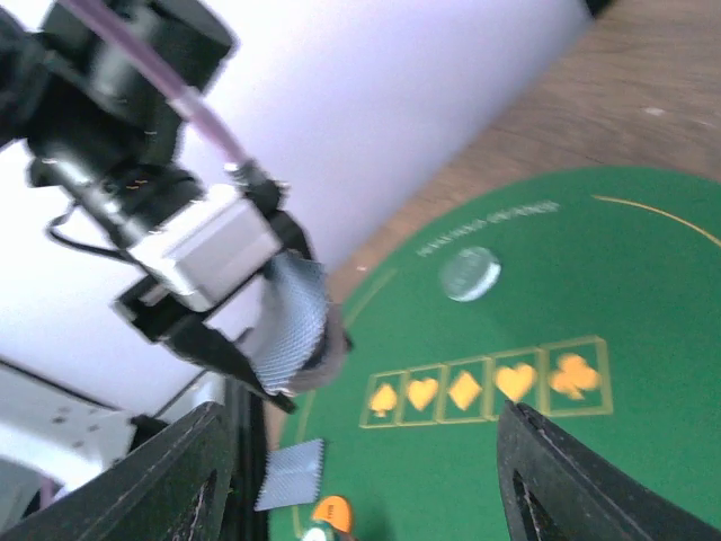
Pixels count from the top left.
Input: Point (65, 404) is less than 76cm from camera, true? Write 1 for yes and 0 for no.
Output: 1
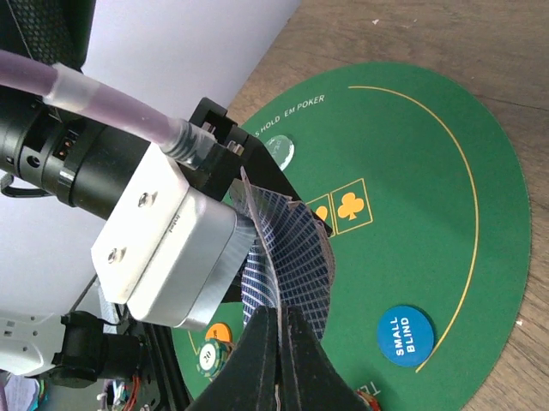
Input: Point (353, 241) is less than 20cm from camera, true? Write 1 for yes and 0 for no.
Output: 0
